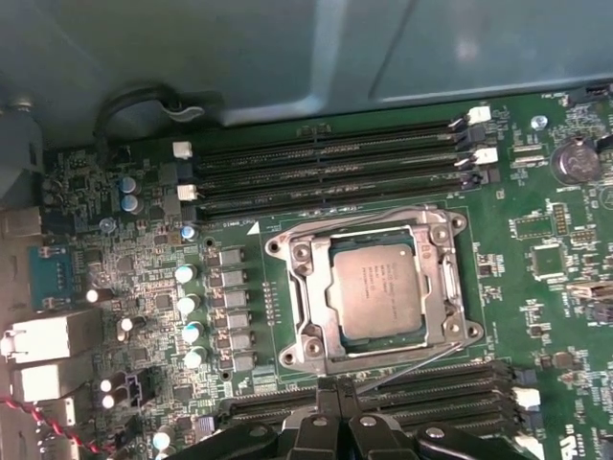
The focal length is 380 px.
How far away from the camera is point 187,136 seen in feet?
0.633

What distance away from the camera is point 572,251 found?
0.642 ft

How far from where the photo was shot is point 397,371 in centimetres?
18.9

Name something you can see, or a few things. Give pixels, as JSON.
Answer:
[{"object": "thin wire lever", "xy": [408, 370]}]

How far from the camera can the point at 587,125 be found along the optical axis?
0.200 meters

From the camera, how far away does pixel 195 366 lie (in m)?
0.180

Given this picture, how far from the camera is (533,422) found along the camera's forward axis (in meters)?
0.171

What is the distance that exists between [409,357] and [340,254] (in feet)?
0.206

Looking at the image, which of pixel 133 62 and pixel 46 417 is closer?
pixel 133 62

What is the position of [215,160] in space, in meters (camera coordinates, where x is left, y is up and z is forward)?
(0.046, 0.037, 0.190)

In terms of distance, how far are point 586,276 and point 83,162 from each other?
0.266 m

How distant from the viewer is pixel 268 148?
0.629 feet

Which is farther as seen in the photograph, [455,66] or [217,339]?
[217,339]

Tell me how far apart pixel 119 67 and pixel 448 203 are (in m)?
0.159

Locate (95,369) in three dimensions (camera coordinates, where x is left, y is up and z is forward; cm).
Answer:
(10.5, -6.7, 18.5)

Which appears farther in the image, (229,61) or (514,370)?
(514,370)

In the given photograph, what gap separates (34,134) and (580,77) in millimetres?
259

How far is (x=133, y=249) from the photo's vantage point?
19.0 cm
